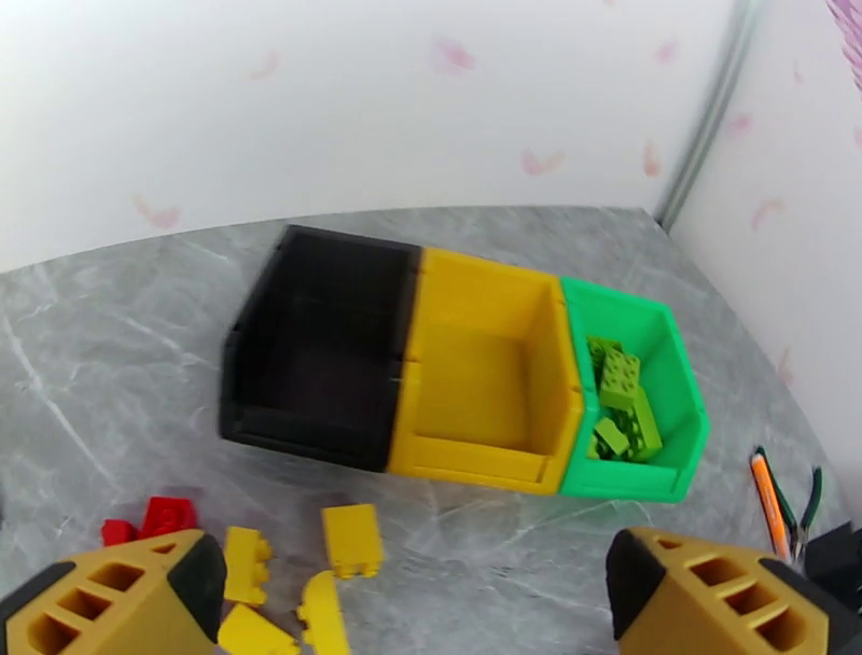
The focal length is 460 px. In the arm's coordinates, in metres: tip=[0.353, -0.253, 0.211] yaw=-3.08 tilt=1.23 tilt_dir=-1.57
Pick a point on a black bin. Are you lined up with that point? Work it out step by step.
Black bin: at (313, 357)
Spot straight below the gripper: (364, 632)
Offset right in the image ≈ -0.055 m
Offset up in the image ≈ 0.218 m
Image right, in the arm's axes = (cos(yaw), sin(yaw)) = (cos(-3.08), sin(-3.08)) = (-0.998, -0.062)
Image up, in the arm's axes = (-sin(yaw), cos(yaw)) = (0.062, -0.998)
Move = offset right · image right + offset up · image up = -0.055 · (-0.998, -0.062) + 0.218 · (0.062, -0.998) = (0.068, -0.214) m
New position = tip + move = (0.353, -0.253) + (0.068, -0.214) = (0.421, -0.467) m
Distance to move = √(0.068² + (-0.214)²) = 0.225 m
Lined up (within 0.02 m)? 0.225 ≥ 0.02, so no
